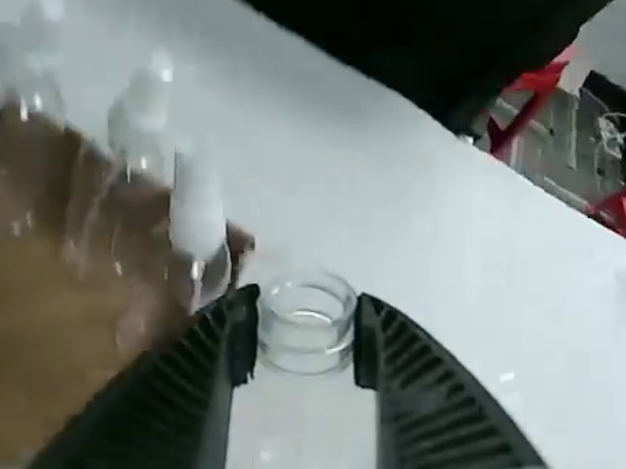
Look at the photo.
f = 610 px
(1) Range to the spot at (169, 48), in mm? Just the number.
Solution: 454
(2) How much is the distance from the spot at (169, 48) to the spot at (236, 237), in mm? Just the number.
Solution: 188
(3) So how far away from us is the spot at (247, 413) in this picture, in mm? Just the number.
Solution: 336
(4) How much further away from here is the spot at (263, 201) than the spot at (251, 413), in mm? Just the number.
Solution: 82
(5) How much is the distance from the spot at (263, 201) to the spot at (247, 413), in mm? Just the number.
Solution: 145
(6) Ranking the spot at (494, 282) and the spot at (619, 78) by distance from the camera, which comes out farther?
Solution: spot at (619, 78)
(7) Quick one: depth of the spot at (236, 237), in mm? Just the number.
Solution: 344
